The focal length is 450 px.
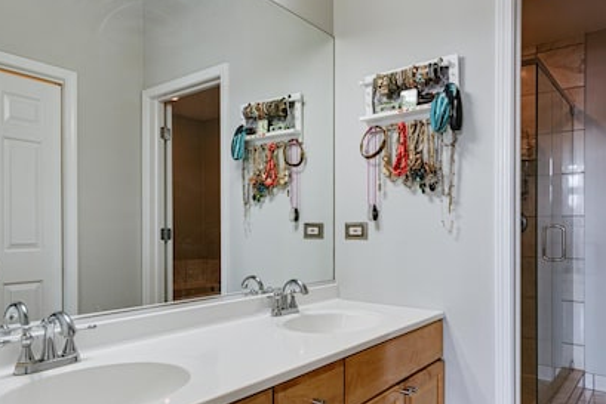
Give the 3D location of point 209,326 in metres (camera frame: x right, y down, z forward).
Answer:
(-0.33, 0.45, 1.58)

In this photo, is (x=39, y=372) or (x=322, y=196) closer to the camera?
(x=39, y=372)

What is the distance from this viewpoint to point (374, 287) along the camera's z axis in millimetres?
2043

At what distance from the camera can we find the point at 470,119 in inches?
70.1

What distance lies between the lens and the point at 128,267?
1.44 meters

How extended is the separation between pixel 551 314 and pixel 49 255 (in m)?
2.74

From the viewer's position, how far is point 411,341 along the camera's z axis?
62.5 inches

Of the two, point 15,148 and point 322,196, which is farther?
point 322,196

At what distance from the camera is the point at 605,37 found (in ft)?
10.2

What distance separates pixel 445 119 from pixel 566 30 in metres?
2.04

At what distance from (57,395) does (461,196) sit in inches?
59.4

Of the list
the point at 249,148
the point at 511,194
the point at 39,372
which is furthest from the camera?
the point at 249,148

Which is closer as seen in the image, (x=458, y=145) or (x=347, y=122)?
(x=458, y=145)

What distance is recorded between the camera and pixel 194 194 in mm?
1713

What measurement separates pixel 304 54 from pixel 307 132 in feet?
1.23

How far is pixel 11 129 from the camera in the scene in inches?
48.0

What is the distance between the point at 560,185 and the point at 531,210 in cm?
84

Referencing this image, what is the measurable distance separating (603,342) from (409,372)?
2.23 metres

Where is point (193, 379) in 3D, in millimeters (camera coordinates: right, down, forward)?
(-249, 405, 997)

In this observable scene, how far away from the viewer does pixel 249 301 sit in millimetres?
1784

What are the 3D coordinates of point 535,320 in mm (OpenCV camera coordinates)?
(1267, 646, 2363)

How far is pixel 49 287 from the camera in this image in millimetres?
1269

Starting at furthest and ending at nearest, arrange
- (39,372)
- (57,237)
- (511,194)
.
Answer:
(511,194), (57,237), (39,372)
